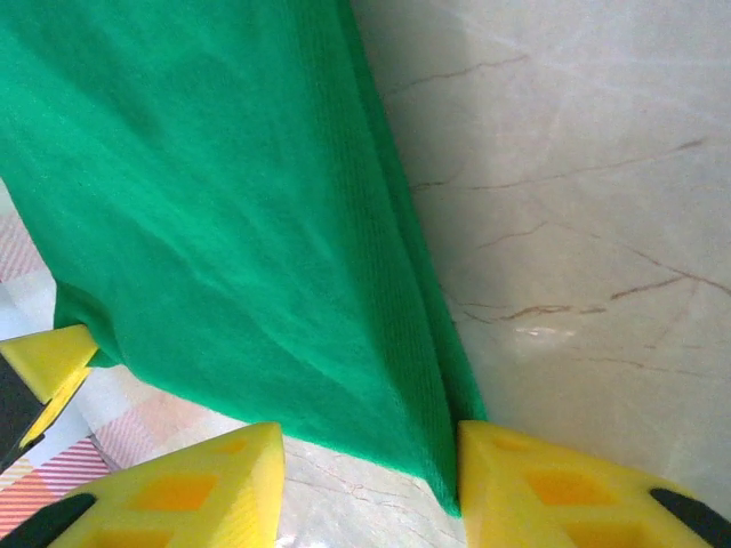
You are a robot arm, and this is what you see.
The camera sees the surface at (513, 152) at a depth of 6.6 cm.
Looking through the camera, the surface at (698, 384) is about 6.3 cm away.
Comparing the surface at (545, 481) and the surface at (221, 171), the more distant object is the surface at (221, 171).
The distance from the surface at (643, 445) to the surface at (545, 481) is 1.8 cm.
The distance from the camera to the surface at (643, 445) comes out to 7.3 cm.
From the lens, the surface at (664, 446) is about 7.1 cm away.
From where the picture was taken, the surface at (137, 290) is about 17.0 cm away.
